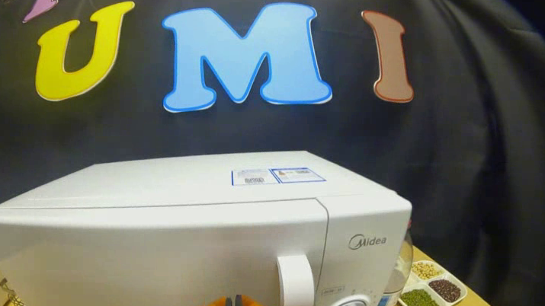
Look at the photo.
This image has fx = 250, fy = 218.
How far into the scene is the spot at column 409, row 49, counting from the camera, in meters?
0.551

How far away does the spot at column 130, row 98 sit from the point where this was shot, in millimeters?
484

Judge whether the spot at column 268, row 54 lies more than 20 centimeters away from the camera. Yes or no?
Yes

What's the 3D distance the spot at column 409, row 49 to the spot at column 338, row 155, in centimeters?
42.2

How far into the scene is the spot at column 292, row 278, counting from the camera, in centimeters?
12.9

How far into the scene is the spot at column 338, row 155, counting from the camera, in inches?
21.7

